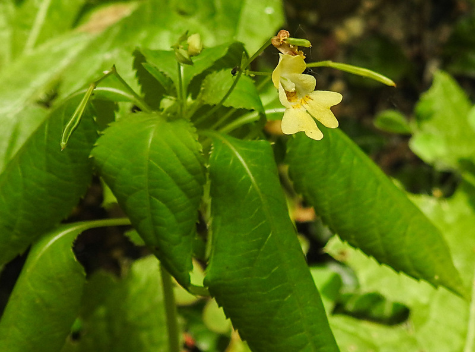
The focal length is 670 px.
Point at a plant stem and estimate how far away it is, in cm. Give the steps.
Location: (235, 81)
Opposite edges: (195, 123), (269, 38)
Size in pixels = sqrt((269 - 195)^2 + (123 - 38)^2) = 113 px
Actual size ≈ 2.0 cm
Depth = focal length * actual size / size in pixels = 670 * 2.0 / 113 = 11.9 cm
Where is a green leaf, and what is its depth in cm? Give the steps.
Location: (369, 207)
Opposite edges: (292, 140), (465, 295)
Size in pixels = sqrt((465 - 292)^2 + (295 - 140)^2) = 232 px
Actual size ≈ 4.7 cm
Depth = focal length * actual size / size in pixels = 670 * 4.7 / 232 = 13.6 cm
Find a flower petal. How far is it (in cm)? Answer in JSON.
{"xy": [300, 123], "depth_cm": 11.6}
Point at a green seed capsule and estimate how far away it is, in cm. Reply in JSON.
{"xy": [298, 42], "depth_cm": 11.1}
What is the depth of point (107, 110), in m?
0.141
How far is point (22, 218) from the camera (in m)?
0.129
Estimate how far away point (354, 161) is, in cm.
13.5
